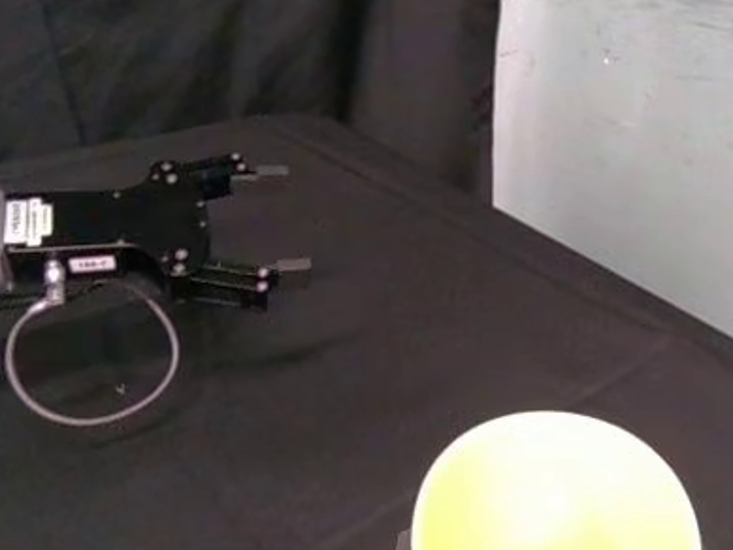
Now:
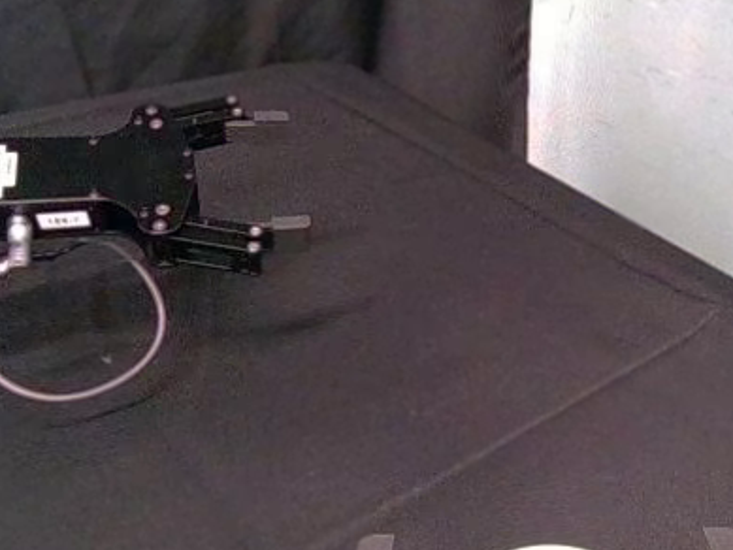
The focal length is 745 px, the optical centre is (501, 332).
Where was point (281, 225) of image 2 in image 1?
[286, 266]
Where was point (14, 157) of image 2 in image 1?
[48, 209]
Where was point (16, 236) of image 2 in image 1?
[52, 278]
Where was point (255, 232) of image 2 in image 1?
[263, 273]
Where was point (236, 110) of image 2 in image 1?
[240, 165]
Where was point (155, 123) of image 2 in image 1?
[170, 177]
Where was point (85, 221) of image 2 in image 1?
[111, 264]
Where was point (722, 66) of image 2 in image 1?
[670, 118]
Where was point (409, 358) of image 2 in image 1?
[396, 384]
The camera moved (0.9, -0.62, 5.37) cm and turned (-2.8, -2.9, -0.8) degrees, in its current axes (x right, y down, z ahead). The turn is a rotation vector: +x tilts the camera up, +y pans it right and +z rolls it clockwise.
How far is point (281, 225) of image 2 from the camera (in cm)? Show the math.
In image 1: (286, 266)
Lens distortion: small
Corrected for the turn = (286, 266) rotated by (2.8, 2.9, 0.8) degrees = (326, 228)
Disparity in x = 326 - 281 = 45 px
Pixels from centre = 326 - 501 = -175 px
Depth = (focal length * move right - pixels from centre * move ahead) / disparity = (745 * 0.9 - (-175) * 5.37) / 45 = (670.5 - (-939.75)) / 45 = 1610.25 / 45 = 35.8 cm
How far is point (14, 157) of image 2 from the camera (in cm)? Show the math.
In image 1: (48, 209)
Lens distortion: small
Corrected for the turn = (48, 209) rotated by (2.8, 2.9, 0.8) degrees = (96, 169)
Disparity in x = 96 - 14 = 82 px
Pixels from centre = 96 - 501 = -405 px
Depth = (focal length * move right - pixels from centre * move ahead) / disparity = (745 * 0.9 - (-405) * 5.37) / 82 = (670.5 - (-2174.85)) / 82 = 2845.35 / 82 = 34.7 cm
